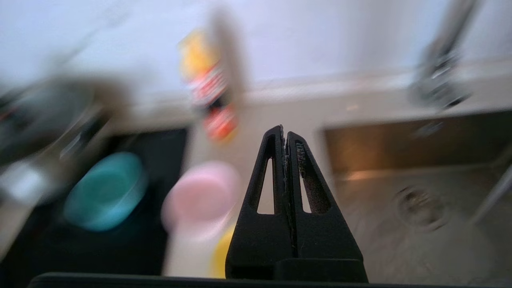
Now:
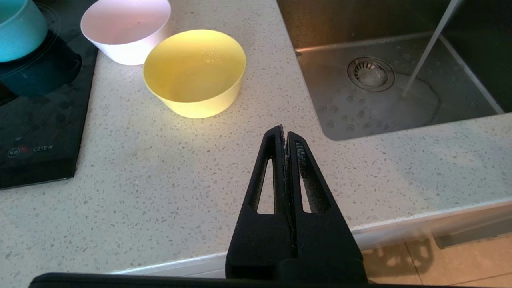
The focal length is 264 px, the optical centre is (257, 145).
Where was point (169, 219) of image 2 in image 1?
out of view
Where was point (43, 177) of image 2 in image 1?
out of view
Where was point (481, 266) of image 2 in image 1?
out of view
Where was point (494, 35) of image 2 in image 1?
out of view
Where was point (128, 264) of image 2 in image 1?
out of view
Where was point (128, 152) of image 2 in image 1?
out of view
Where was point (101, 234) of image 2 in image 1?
out of view
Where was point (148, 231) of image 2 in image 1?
out of view
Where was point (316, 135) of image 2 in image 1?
out of view
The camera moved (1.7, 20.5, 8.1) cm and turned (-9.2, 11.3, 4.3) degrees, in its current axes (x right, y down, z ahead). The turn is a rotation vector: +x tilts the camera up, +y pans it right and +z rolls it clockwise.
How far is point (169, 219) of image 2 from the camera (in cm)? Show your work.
Match in image 1: out of view, so can't triangulate
Estimated depth ≈ 25.9 cm
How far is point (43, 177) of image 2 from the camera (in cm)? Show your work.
Match in image 1: out of view, so can't triangulate
Estimated depth ≈ 28.2 cm
